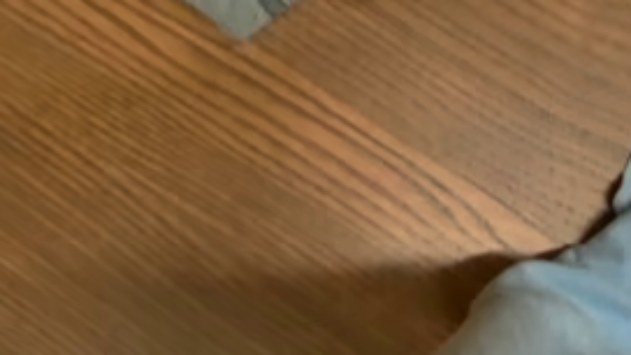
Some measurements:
**Let me know the depth of the spot at [75, 319].**
roughly 29 cm

**How much is the distance from the spot at [228, 98] to the spot at [75, 319]?**
roughly 10 cm

**What is the depth value of the spot at [441, 47]?**
roughly 30 cm

**How far apart are the spot at [142, 277] and the spot at [131, 128] in real space, point to point?**
roughly 6 cm

**I need the actual distance from the spot at [534, 89] to the spot at [441, 47], not the on-screen one.**
roughly 4 cm

**Could you estimate how far the spot at [288, 126] is from the camera?**
roughly 30 cm

**I want to know how far the spot at [142, 277] is from the camera.**
roughly 29 cm

